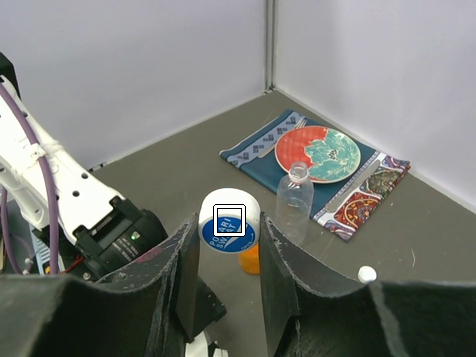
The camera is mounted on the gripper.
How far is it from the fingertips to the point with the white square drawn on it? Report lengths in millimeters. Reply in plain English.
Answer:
The point with the white square drawn on it sits 22 mm from the gripper's fingertips.
